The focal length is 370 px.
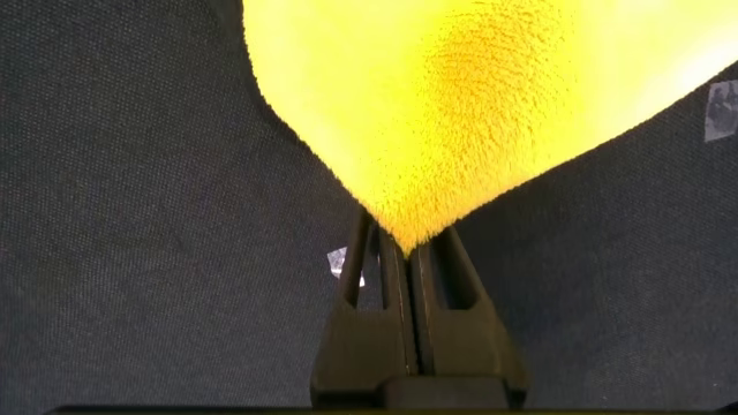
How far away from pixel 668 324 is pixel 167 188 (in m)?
0.30

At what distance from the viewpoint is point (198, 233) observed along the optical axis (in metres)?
0.19

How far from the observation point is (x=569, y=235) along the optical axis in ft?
0.67

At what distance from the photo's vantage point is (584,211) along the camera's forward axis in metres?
0.20

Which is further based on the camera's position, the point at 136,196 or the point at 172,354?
the point at 172,354

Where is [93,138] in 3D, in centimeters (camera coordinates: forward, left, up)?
(17.5, 12.7, 3.2)

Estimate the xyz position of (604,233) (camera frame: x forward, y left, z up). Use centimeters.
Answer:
(20.5, -13.4, -1.5)

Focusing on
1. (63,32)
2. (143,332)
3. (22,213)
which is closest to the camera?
(63,32)

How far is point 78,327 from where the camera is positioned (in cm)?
20.9

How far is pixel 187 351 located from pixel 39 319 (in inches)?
3.20

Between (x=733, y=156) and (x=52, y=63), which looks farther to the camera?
(x=733, y=156)

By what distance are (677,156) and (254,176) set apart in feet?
0.71

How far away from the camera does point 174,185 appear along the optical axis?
184 millimetres

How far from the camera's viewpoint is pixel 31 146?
17.5 centimetres

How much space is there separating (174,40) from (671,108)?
237mm

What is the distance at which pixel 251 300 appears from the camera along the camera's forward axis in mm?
208

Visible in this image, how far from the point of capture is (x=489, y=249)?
0.671 ft

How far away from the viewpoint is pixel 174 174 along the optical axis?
0.597 ft

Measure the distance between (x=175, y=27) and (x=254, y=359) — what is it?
0.18m

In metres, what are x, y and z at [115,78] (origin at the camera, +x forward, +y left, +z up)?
(0.166, 0.111, 0.057)

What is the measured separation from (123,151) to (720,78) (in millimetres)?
288

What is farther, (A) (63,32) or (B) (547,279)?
(B) (547,279)

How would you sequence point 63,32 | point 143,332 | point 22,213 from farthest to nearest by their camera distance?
point 143,332
point 22,213
point 63,32
